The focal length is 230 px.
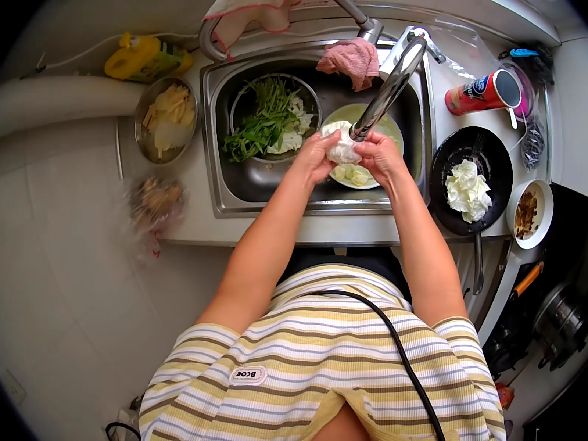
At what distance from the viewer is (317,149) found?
1.317 ft

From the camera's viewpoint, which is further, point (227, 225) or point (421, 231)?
point (227, 225)

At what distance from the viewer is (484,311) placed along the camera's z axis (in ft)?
1.819

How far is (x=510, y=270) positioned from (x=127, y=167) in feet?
4.365

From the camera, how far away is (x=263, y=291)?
0.330 meters

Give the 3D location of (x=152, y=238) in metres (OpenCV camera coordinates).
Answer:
(-0.400, 0.047, 0.542)

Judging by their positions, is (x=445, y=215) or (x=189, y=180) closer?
(x=445, y=215)

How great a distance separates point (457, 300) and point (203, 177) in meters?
0.633

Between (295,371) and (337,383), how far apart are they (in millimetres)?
42

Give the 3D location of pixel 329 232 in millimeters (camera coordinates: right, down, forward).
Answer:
(85, 30, 539)

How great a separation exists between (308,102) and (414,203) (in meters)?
0.442

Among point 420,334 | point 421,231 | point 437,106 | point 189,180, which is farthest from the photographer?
point 189,180

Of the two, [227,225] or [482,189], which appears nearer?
[482,189]

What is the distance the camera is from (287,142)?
2.016 feet

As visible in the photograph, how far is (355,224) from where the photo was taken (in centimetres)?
53.6

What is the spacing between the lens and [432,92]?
389 millimetres

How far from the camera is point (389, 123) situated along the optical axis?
534mm

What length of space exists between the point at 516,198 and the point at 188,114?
0.862 meters

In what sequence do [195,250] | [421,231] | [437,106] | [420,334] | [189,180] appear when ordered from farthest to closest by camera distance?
[195,250], [189,180], [437,106], [421,231], [420,334]

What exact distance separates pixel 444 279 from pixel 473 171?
0.923 ft

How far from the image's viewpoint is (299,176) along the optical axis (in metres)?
0.402

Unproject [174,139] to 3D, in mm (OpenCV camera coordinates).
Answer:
(-330, -220, 525)

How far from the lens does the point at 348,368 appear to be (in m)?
0.173
